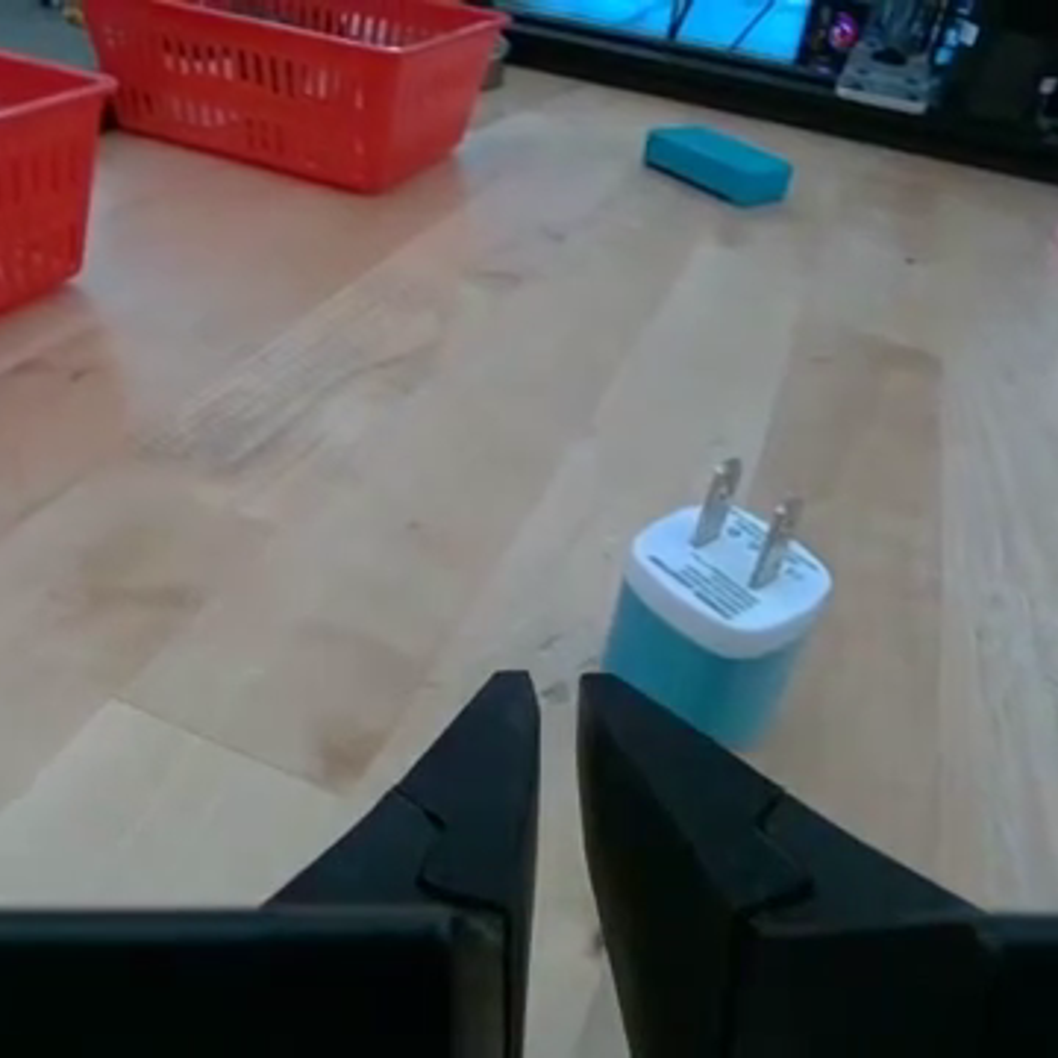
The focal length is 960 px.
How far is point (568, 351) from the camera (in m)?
0.291
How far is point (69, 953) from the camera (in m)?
0.036
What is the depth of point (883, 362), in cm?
31.1
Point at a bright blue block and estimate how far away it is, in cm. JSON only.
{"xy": [742, 174], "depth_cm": 41.6}
